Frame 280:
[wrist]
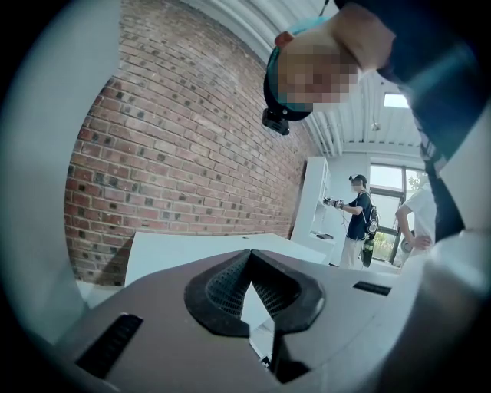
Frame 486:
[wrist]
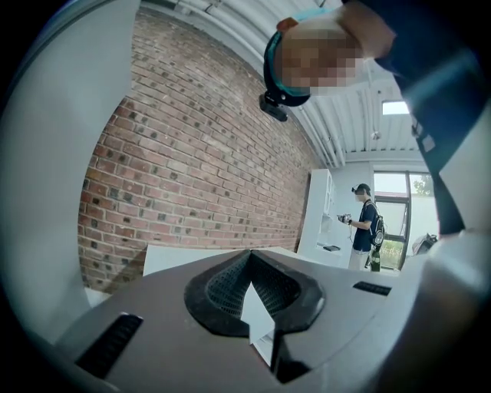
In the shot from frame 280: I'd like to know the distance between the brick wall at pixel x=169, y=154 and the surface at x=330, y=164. 3046 mm.
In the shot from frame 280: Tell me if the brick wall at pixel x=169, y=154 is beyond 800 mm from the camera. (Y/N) N.
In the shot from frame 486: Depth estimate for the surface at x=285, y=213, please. 1321 mm.
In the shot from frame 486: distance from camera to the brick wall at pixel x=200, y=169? 666 mm.
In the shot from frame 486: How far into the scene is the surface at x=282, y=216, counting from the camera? 1284 mm.
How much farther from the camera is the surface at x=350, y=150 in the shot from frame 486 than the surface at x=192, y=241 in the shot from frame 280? 1504 mm.
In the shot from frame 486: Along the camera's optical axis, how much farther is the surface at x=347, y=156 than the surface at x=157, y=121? 1731 mm.
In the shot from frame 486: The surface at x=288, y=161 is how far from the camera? 1308 mm.
